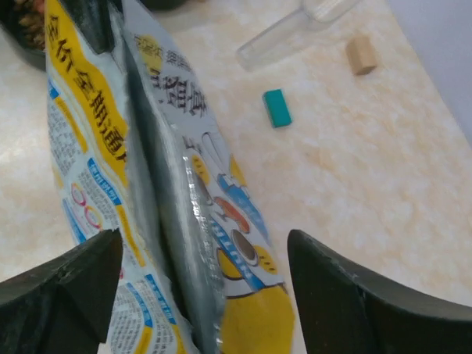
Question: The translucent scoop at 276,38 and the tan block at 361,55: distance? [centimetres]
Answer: Looks like 12.6 centimetres.

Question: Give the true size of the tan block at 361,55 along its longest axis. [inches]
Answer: I'd put the tan block at 361,55 at 2.2 inches.

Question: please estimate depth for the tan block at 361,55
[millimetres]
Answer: I'd estimate 488 millimetres.

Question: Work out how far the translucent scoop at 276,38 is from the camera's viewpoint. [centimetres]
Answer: Somewhere near 49.3 centimetres.

